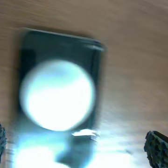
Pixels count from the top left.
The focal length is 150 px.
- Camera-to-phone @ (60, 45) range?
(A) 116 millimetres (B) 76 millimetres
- A
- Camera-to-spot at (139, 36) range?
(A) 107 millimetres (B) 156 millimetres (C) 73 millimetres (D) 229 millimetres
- B
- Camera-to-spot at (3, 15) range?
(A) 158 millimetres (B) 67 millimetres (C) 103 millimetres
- C
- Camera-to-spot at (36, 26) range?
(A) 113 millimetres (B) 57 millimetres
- A
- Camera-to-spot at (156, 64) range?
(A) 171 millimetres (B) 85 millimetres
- A
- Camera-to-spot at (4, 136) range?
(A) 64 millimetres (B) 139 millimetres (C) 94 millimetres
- C
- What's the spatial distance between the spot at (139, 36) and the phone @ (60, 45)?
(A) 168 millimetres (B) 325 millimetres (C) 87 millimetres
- C
